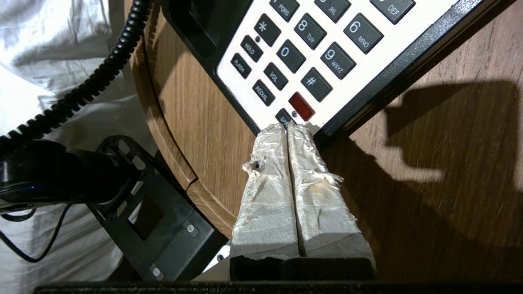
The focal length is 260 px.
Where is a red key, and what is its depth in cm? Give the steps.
Pixel: (302, 106)
Endpoints: (292, 96), (310, 117)
Apparent size = √((310 − 292)² + (117 − 96)²) = 28 px
Real size ≈ 1.5 cm
Distance = focal length × real size ÷ apparent size = 260 × 1.5 ÷ 28 = 13.9 cm
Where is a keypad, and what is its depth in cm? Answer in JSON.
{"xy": [310, 53], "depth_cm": 13.0}
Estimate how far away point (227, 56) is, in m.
0.162
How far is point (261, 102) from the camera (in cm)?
15.6
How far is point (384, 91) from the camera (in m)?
0.115
